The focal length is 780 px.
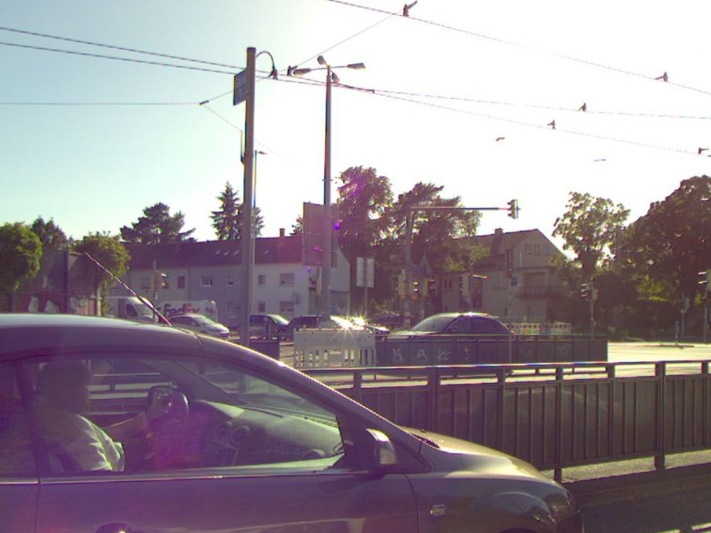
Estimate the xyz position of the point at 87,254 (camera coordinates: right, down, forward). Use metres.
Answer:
(-10.21, -0.46, 28.69)

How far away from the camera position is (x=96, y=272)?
29484 mm

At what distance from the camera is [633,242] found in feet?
245

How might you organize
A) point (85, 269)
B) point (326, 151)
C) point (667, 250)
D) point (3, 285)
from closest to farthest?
point (3, 285) < point (85, 269) < point (326, 151) < point (667, 250)

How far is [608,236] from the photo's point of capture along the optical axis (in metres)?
83.4

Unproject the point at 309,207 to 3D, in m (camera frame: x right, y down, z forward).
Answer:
(-2.15, -2.53, 35.21)

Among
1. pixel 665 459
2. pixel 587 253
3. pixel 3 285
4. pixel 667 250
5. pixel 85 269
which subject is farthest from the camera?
pixel 587 253

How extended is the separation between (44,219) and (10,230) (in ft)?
45.4

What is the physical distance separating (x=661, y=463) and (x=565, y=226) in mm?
73517

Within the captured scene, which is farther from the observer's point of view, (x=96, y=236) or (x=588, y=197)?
(x=588, y=197)

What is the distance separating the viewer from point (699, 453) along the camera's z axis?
8000 millimetres

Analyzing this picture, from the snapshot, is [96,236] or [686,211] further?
[686,211]

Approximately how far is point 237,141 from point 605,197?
7514 cm

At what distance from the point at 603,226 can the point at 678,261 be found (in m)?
9.05

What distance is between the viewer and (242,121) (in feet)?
16.9

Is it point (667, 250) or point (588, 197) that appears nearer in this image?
point (667, 250)

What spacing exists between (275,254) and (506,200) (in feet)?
143

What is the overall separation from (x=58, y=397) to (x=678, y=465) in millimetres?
6227

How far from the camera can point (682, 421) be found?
7999 mm

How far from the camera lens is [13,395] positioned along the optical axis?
269 centimetres

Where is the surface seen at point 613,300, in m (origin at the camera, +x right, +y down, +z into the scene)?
(21.83, 2.97, 69.46)

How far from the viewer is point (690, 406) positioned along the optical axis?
8.04 m

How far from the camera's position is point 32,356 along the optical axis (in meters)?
2.21
